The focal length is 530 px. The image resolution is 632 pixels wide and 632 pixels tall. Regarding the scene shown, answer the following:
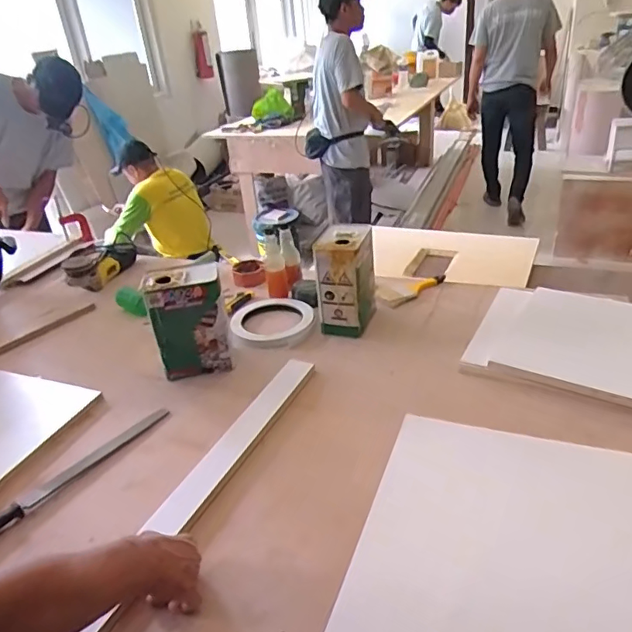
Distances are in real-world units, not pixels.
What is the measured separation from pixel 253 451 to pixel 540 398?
0.561 meters

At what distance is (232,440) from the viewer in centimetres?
97.3

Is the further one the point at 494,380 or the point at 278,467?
the point at 494,380

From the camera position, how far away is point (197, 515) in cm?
84.7

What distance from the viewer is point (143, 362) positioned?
1243mm

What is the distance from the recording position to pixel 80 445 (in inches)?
40.97

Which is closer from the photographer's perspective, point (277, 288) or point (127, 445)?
point (127, 445)

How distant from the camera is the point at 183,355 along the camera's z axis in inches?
45.75

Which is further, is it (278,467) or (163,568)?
(278,467)

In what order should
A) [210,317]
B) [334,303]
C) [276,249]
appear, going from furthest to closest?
[276,249] → [334,303] → [210,317]

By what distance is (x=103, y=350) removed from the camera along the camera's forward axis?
1.288 metres

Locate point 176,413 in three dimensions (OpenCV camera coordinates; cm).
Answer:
(-28.4, 19.8, 109.1)

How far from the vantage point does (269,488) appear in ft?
2.925

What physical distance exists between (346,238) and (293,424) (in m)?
0.453

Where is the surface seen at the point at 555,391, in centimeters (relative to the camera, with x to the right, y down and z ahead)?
(46.7, 14.7, 104.2)

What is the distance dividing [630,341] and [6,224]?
2259 mm

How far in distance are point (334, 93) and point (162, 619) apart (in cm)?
237.9

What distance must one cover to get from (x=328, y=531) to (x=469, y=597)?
233 millimetres

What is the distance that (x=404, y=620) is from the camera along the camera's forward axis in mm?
655

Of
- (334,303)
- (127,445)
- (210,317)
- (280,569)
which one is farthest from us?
(334,303)

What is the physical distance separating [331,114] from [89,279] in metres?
1.523

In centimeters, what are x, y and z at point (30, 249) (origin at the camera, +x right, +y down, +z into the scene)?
(-125.2, -29.0, 234.5)

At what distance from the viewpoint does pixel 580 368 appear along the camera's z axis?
1052 millimetres
